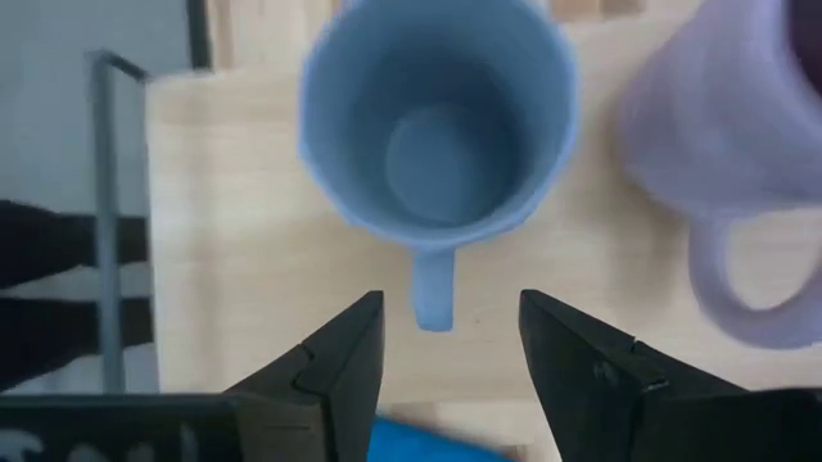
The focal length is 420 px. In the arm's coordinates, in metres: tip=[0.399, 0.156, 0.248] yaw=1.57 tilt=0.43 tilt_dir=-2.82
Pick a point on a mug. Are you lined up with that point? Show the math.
Mug: at (438, 89)
Where the gripper would land: (463, 277)
Offset right in the picture ≈ -0.011 m
Offset up in the picture ≈ 0.093 m
Picture right, in the arm's axes = (cos(yaw), sin(yaw)) = (cos(1.57), sin(1.57)) = (0.001, 1.000)
Picture up, in the arm's axes = (-sin(yaw), cos(yaw)) = (-1.000, 0.001)
Move = offset right * picture right + offset up * picture up = -0.011 * (0.001, 1.000) + 0.093 * (-1.000, 0.001) = (-0.093, -0.011) m
Target = tip + move = (0.399, 0.156) + (-0.093, -0.011) = (0.306, 0.145) m
Distance to move = sqrt((-0.093)^2 + (-0.011)^2) = 0.094 m
Lined up (within 0.02 m)? 0.094 >= 0.02, so no
